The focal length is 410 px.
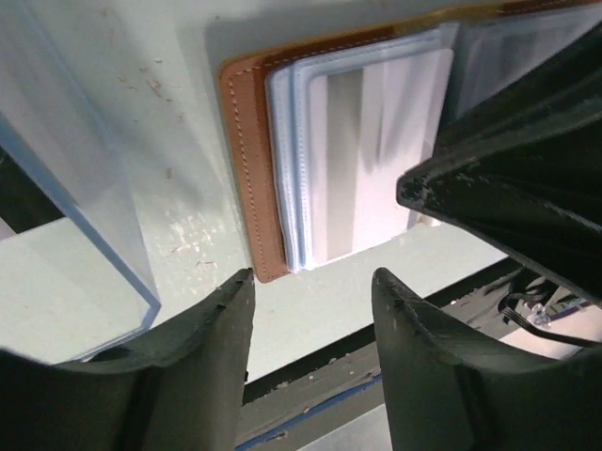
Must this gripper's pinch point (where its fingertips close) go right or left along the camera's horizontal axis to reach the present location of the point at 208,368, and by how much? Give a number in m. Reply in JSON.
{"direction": "left", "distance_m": 0.026}

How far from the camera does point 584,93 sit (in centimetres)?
9.6

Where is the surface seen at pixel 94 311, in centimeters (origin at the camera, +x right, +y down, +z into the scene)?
(-8.0, 3.3, 15.9)

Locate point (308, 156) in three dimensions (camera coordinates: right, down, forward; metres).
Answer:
(0.003, -0.024, 0.143)

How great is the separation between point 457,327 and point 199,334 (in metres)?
0.06

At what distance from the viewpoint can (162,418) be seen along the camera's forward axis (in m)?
0.07

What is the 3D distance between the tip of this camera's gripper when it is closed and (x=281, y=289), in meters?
0.05

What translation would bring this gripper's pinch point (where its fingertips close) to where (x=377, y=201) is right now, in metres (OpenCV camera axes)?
(0.029, -0.030, 0.024)

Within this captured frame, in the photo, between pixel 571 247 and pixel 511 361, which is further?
pixel 571 247

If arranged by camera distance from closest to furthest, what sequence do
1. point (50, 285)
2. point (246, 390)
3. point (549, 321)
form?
point (50, 285) < point (246, 390) < point (549, 321)

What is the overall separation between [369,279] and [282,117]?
0.406 ft

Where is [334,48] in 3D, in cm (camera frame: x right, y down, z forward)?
(1.1, -5.6, 12.7)

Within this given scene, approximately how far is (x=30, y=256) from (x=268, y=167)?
8.3cm

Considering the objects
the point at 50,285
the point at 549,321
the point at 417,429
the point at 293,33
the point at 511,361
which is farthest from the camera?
the point at 549,321

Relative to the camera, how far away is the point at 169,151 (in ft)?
0.43

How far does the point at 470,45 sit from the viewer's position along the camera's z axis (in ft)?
0.48

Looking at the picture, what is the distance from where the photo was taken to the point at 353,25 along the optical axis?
127mm

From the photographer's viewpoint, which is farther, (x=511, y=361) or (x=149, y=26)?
(x=149, y=26)

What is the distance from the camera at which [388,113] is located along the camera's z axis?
0.474 feet

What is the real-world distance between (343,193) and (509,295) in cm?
23.6

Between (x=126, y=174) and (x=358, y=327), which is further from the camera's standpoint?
(x=358, y=327)

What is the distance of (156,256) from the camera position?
0.15 m

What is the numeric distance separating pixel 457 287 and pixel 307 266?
0.501ft

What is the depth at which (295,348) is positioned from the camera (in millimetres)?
243

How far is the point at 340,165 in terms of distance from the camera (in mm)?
151

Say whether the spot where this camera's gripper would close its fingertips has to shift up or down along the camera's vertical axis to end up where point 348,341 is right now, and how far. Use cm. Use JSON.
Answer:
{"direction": "down", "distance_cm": 5.7}

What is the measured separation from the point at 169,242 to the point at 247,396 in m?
0.14
